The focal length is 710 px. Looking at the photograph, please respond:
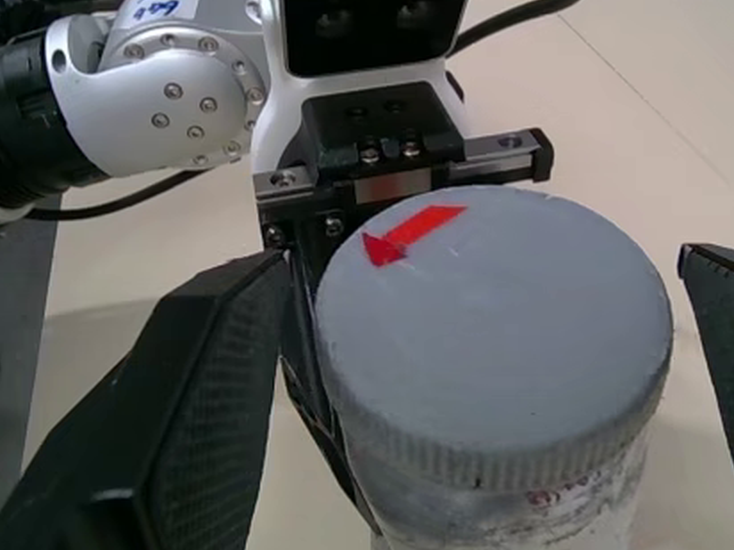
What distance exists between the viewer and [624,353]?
87mm

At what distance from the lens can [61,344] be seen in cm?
36.7

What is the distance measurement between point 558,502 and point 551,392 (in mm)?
15

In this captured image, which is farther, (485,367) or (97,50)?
(97,50)

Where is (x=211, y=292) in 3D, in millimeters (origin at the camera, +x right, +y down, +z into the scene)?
(-18, 2, 85)

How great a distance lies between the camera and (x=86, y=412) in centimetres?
6.8

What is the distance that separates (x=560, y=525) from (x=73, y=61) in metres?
0.214

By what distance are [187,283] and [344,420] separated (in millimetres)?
26

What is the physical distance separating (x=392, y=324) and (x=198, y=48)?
171 mm

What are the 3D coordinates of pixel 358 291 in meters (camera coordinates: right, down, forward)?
(-0.001, 0.002, 0.098)

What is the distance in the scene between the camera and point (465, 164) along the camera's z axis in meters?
0.167

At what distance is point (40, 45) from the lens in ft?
0.790

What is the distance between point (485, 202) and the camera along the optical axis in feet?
0.363

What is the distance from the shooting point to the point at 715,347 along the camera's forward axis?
93 millimetres

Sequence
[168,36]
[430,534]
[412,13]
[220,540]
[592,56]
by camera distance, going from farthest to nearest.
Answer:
[592,56], [168,36], [412,13], [430,534], [220,540]

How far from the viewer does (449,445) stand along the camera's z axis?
0.266 ft

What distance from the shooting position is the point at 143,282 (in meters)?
0.392

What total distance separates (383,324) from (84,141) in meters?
0.191

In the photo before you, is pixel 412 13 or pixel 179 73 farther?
pixel 179 73

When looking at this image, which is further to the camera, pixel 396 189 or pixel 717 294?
pixel 396 189

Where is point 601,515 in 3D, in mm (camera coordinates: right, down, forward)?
(32, 32, 95)

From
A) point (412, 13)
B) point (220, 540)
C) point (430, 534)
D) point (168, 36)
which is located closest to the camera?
point (220, 540)

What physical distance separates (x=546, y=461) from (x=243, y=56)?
0.622ft
